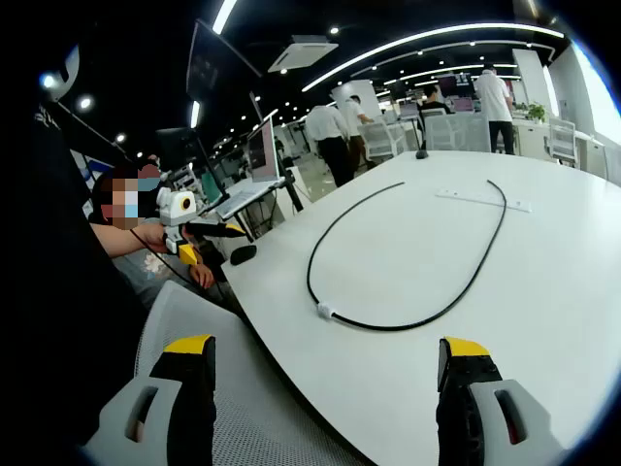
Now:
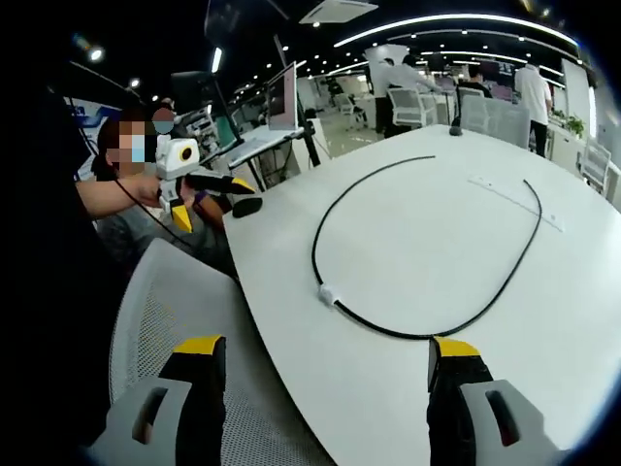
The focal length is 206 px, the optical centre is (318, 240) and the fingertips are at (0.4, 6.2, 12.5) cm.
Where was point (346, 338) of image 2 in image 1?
[347, 342]
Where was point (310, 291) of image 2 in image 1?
[309, 311]
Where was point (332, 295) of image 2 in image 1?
[329, 309]
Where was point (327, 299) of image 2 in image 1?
[325, 314]
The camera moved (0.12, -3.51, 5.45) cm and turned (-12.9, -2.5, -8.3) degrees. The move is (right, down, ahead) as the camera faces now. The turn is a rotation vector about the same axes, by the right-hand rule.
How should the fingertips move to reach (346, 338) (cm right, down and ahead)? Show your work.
Match in image 1: (347, 342)
Lens distortion: small
With the camera's turn undone = (347, 342) rotated by (12.9, 2.5, 8.3) degrees = (343, 293)
Shift in y = 293 − 338 = -45 px
Pixels from centre = 293 − 240 = 53 px
Depth = (focal length × move down − pixels from centre × move ahead) / shift = (206 × (-3.51) − 53 × 5.45) / (-45) = (-723.06 − 288.85) / (-45) = -1011.91 / (-45) = 22.5 cm
Right of the camera ≈ 3.3 cm
Down from the camera ≈ 11.7 cm
Offset = (right, down, depth) − fingertips = (3.3, 11.7, 22.5) − (0.4, 6.2, 12.5) = (2.9, 5.5, 10.0) cm
Is that point where the fingertips would close? no
